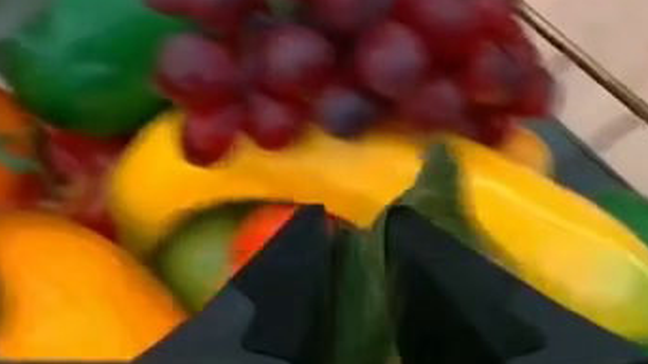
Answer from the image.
Query: how much behind the yellow fruit at (313, 167) is the spot at pixel (152, 46)
Result: 2.6 cm
Query: how much behind the spot at pixel (410, 332) is the spot at pixel (614, 150)
Result: 22.6 cm
Query: how much behind the spot at pixel (476, 254) is the spot at pixel (54, 355)
Result: 10.1 cm
Query: Can you tell if the spot at pixel (529, 143) is more than 11 cm away from the camera?
Result: Yes
Query: What distance is the spot at pixel (506, 129) from the camera at?
Result: 19.6 cm
